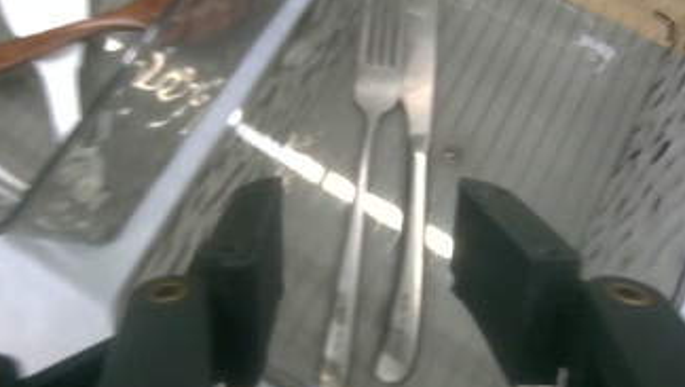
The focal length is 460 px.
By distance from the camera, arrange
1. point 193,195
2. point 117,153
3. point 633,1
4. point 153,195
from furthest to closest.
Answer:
point 633,1 > point 153,195 > point 117,153 > point 193,195

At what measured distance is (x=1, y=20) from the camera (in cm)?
23.5

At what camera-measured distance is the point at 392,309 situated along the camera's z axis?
0.702ft

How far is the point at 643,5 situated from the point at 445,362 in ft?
0.69

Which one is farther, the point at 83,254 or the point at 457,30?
the point at 457,30

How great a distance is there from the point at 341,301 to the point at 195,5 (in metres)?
0.14

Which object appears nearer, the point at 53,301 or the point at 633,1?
the point at 53,301

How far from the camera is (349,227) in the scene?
0.22 meters

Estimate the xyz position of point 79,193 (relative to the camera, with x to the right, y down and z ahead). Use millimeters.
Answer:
(-99, 0, 168)

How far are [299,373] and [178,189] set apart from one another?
105 millimetres

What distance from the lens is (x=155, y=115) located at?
18.7cm

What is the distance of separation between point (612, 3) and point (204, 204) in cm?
23.5

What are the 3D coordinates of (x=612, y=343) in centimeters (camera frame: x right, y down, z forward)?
(3.5, 1.9, 6.1)

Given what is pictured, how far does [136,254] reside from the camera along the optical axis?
0.22 metres

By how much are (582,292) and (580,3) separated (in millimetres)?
229

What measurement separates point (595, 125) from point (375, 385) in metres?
0.17

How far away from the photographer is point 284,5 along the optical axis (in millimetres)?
241

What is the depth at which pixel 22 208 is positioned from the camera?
14.4 centimetres

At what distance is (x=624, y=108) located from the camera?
23.6 cm

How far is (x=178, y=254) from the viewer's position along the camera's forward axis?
161 mm

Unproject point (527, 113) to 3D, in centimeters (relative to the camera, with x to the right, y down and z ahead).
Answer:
(9.3, -4.1, 23.4)

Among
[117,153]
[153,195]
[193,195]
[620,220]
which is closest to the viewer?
[193,195]

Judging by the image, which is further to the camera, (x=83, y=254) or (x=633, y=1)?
(x=633, y=1)
